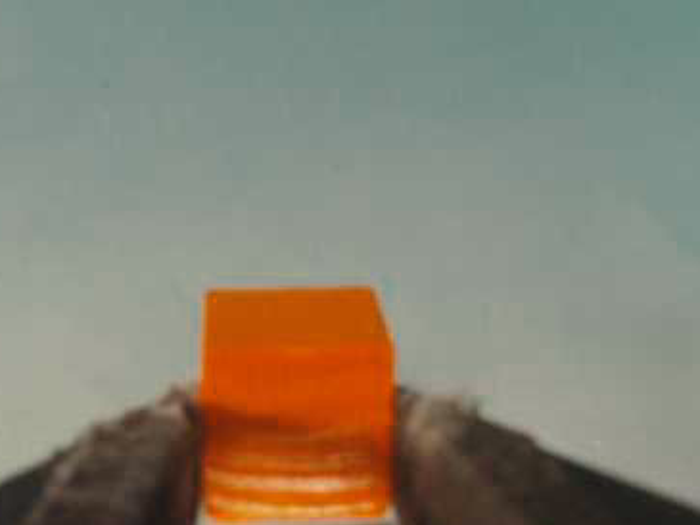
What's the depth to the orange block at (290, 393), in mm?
141 mm
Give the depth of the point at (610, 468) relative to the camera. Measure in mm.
336 mm
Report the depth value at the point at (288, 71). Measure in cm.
30.0 cm
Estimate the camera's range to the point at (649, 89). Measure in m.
0.309 m
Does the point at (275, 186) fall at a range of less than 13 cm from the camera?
no
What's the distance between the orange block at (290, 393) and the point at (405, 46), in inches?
6.8 in
